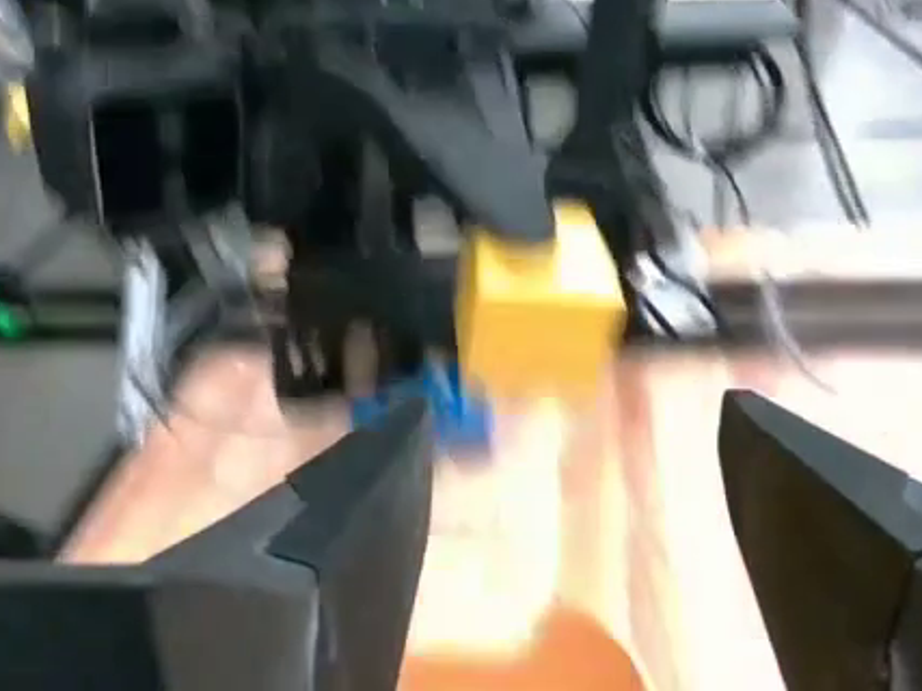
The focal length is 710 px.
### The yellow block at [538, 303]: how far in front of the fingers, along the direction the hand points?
1.1 inches

